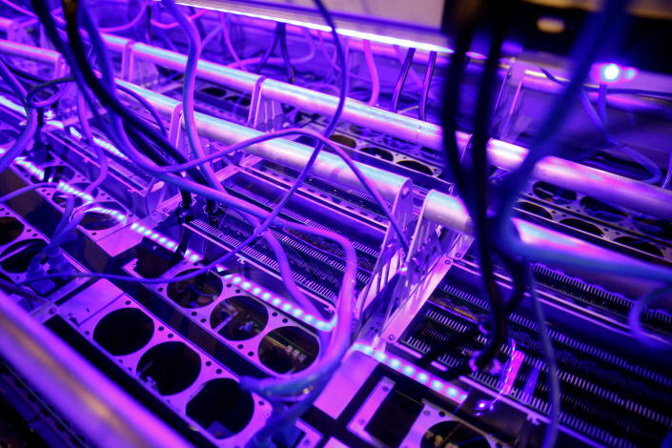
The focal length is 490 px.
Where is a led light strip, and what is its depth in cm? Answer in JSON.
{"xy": [240, 282], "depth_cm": 64.2}
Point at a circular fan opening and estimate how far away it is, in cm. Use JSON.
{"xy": [221, 408], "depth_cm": 53.1}
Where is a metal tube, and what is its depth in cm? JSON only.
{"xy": [283, 150], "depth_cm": 67.0}
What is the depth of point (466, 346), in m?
0.576
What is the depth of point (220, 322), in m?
0.608
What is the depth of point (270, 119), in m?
0.996
